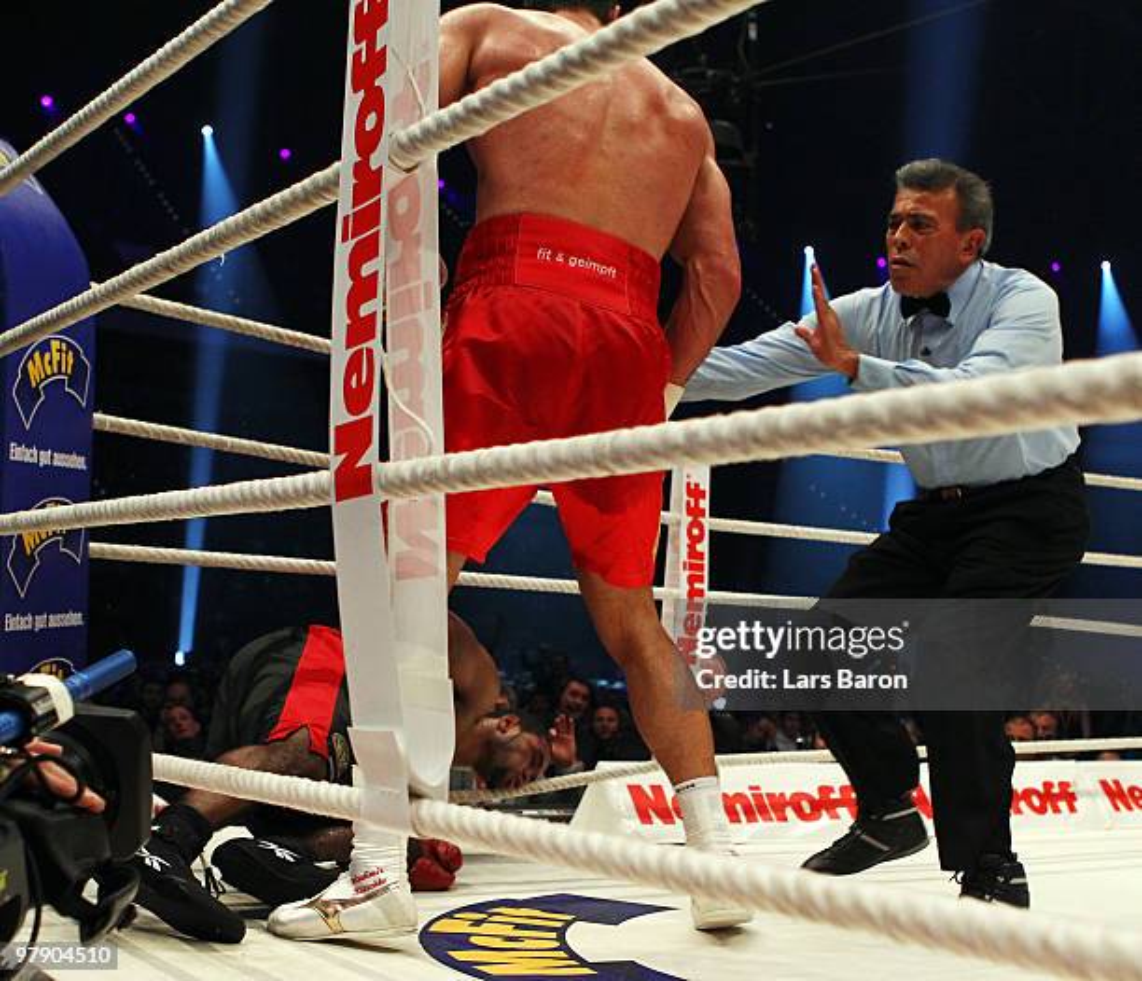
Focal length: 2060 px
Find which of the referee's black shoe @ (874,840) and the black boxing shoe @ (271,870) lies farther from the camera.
The referee's black shoe is further.

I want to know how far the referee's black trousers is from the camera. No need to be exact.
I'd say 4.8 meters.

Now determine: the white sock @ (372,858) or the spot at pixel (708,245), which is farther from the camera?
Farther: the spot at pixel (708,245)

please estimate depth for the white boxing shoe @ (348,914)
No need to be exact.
It's about 3.9 meters away.

